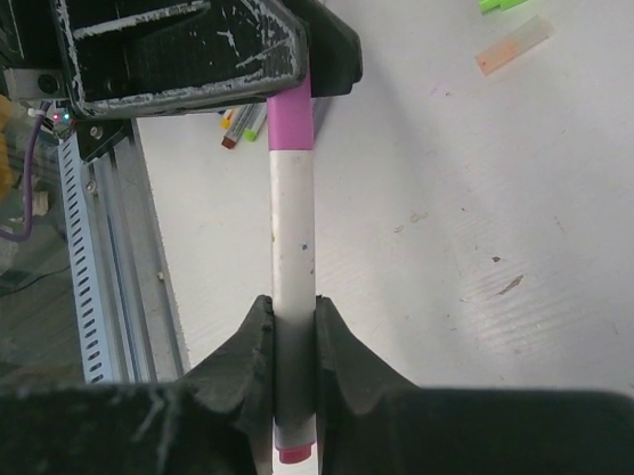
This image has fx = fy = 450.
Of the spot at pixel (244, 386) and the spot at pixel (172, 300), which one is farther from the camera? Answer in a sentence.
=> The spot at pixel (172, 300) is the more distant one.
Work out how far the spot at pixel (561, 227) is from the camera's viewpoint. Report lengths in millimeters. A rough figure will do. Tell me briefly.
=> Estimated at 239 millimetres.
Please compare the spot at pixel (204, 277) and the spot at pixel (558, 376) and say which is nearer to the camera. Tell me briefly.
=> The spot at pixel (558, 376), I think.
